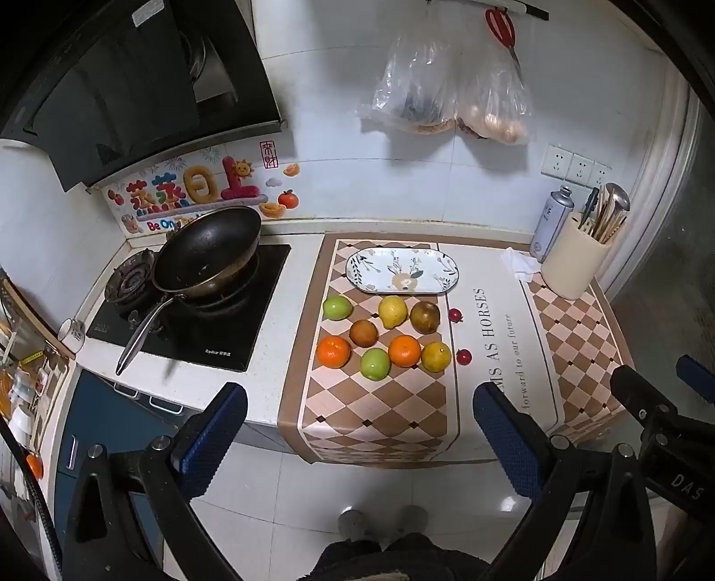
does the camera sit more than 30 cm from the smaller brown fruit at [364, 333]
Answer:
Yes
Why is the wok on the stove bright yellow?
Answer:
The wok isn't bright yellow; it's dark, with a black inside.
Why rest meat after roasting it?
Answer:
Resting lets the juices settle back into the meat, so less runs out when it's cut.
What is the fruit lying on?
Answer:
The fruit is on a brown and pink checked mat covering a kitchen counter.
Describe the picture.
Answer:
A kitchen counter holds assorted fruit and a patterned plate on a checked mat, with a wok on a stove to the left and a container of utensils to the right.
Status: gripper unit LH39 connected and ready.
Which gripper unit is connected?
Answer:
The connected gripper unit is LH39.
